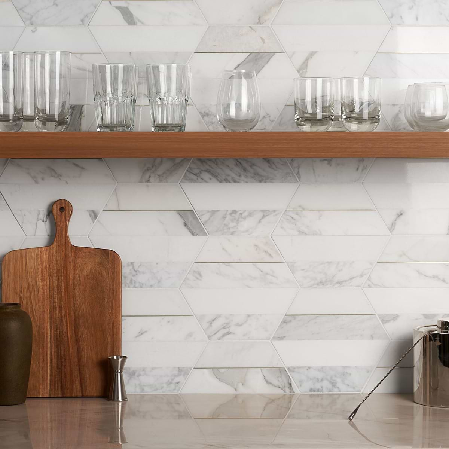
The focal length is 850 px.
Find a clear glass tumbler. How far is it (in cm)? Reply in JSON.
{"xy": [51, 89], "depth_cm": 150.1}
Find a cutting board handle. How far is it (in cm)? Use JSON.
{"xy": [62, 220], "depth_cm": 159.6}
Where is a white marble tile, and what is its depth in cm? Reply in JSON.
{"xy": [330, 223], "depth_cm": 162.0}
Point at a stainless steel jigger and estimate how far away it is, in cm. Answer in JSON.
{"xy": [117, 379], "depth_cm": 155.7}
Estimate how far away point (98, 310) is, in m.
1.59
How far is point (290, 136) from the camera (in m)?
1.45
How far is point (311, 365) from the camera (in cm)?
161.6
